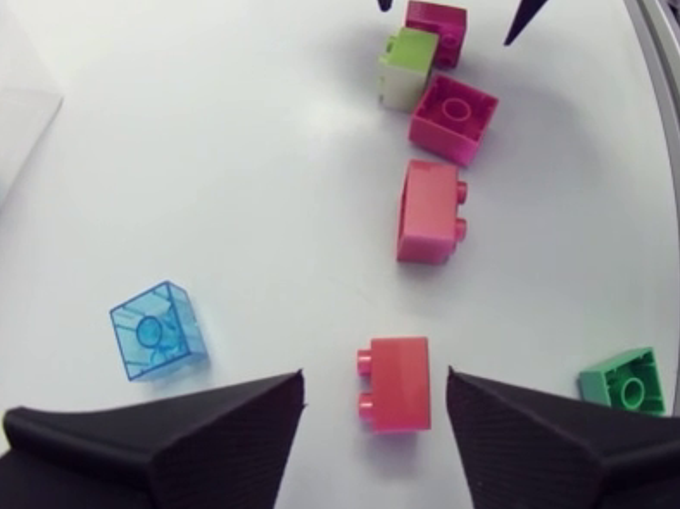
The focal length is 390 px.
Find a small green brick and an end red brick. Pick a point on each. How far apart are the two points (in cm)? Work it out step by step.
Small green brick: pixel (623, 380), depth ≈ 13.7 cm
End red brick: pixel (394, 380), depth ≈ 12.5 cm
Gap across the image ≈ 10.0 cm
Depth gap = 13.7 - 12.5 = 1.2 cm
Total distance = √(gap across the image² + depth gap²) = √(10.0² + 1.2²) = 10.1 cm
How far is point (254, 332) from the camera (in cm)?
15.8
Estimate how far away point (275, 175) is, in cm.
17.6
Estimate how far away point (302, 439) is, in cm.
14.8
